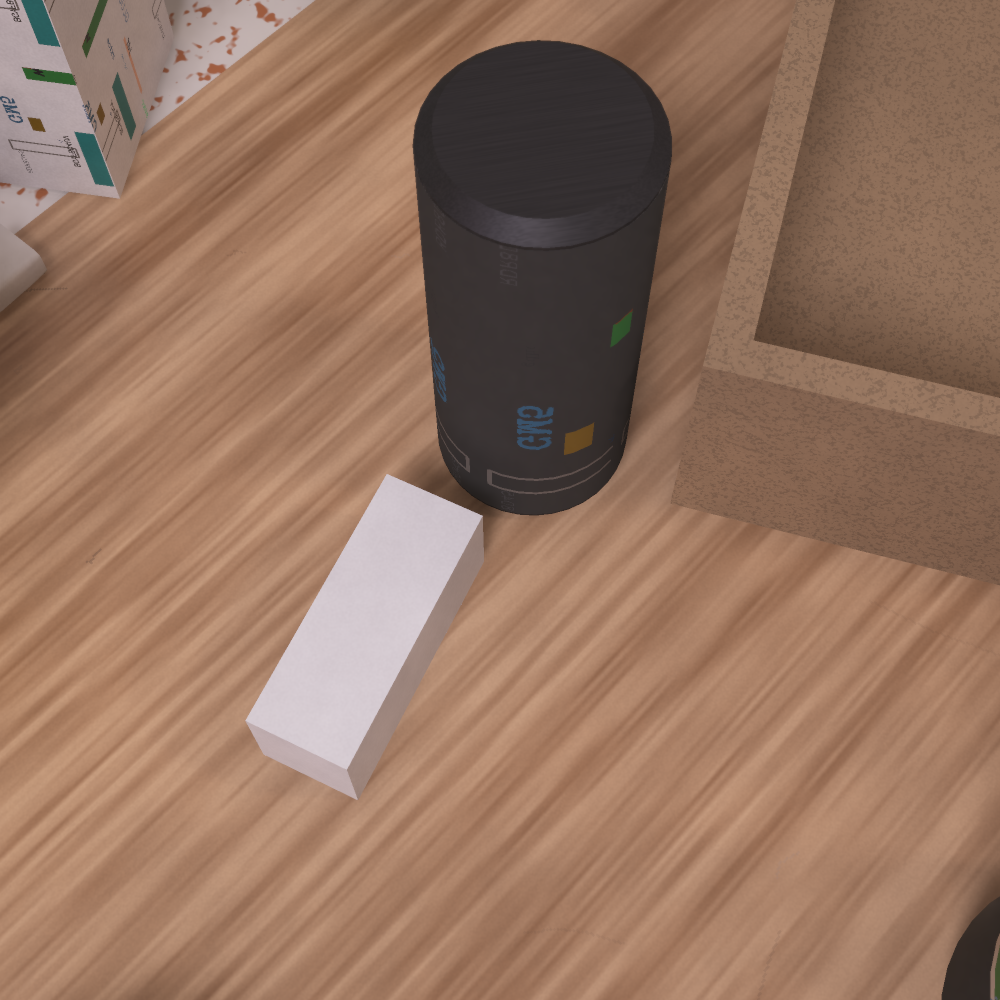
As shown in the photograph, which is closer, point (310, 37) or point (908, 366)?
point (908, 366)

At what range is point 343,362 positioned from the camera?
0.431m

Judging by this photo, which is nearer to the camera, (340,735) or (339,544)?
(340,735)

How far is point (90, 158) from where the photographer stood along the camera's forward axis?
43.8cm

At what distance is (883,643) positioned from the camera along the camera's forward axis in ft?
1.291

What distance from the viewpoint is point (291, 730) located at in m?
0.353

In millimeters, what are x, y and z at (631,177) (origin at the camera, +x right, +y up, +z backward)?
(26, 64, -294)

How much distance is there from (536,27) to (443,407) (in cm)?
17.0

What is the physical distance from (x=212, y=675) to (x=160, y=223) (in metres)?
0.147

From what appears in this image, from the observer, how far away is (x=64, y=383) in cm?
42.8

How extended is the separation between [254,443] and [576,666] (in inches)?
4.39

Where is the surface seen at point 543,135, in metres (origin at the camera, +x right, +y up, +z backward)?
(0.009, 0.073, -0.298)

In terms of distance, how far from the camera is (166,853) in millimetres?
370

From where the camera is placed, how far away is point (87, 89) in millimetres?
417

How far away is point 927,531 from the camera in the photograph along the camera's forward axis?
0.385m

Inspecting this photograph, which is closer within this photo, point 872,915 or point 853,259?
point 872,915

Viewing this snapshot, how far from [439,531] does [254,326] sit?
0.102m
